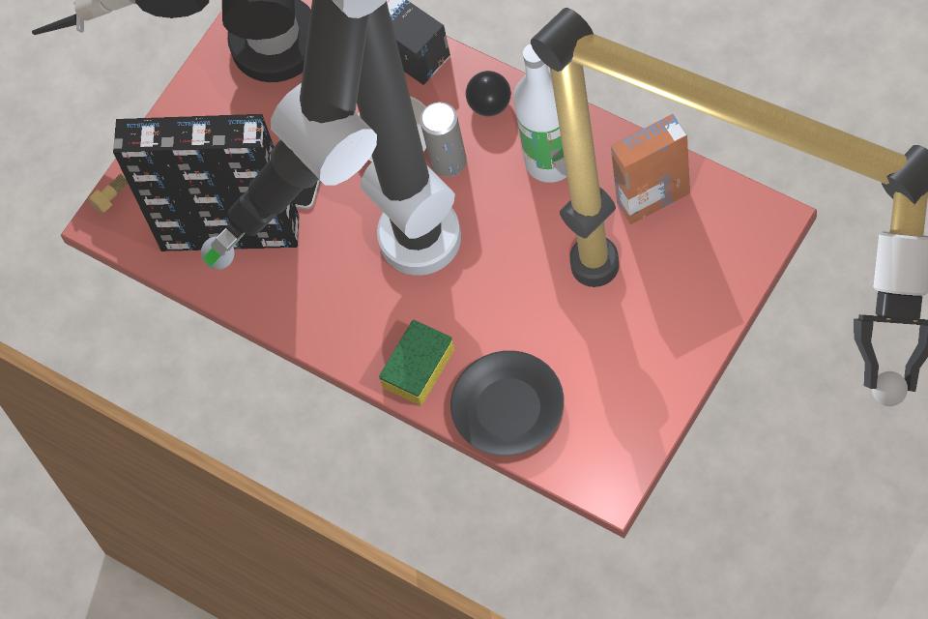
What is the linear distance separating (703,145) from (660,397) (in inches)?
47.85

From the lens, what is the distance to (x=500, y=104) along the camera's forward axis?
3.614 meters

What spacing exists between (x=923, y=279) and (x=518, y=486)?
57.42 inches

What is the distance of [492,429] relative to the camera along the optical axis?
135.55 inches

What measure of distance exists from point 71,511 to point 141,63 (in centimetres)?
91.2

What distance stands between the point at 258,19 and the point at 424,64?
0.836ft

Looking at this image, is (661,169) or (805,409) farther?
(805,409)

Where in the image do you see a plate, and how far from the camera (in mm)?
[507, 402], 3458 mm

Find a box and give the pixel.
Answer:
(651, 168)

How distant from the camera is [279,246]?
3597 mm

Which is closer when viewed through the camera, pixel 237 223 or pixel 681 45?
pixel 237 223

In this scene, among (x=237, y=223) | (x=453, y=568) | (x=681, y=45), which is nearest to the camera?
(x=237, y=223)

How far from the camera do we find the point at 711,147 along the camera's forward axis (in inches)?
179.70

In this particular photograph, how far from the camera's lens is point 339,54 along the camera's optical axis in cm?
295.8

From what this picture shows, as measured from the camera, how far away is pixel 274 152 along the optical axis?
3.072m

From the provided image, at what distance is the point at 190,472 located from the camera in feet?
11.209

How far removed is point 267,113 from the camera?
12.140ft

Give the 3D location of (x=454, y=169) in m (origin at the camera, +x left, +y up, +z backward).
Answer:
(0.013, 0.202, -3.603)

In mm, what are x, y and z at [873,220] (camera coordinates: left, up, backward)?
(-734, 160, -4468)
